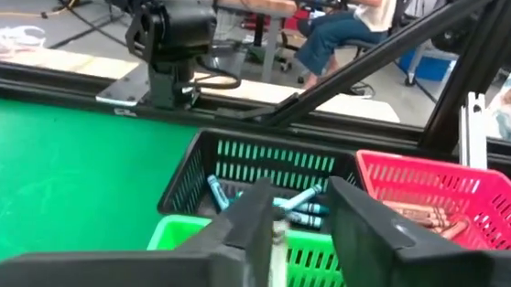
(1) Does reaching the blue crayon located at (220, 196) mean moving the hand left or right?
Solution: left
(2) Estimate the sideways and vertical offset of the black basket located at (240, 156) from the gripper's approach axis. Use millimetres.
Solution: 42 millimetres to the left, then 58 millimetres down
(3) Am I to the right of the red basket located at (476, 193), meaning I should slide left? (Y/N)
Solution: N
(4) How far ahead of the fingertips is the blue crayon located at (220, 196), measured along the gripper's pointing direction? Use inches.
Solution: 5.5 inches
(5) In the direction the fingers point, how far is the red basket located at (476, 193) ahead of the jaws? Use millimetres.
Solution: 167 millimetres
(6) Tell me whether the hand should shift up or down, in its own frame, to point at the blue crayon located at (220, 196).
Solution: down
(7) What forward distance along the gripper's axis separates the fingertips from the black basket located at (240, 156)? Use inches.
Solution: 6.6 inches
